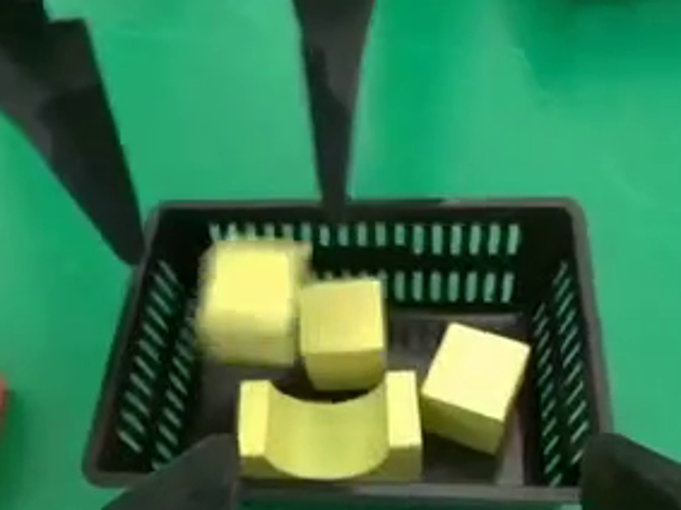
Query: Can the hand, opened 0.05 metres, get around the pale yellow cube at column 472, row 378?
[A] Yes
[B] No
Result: [A] Yes
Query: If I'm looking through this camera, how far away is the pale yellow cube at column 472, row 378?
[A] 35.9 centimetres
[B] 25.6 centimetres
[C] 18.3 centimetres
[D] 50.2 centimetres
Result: [B] 25.6 centimetres
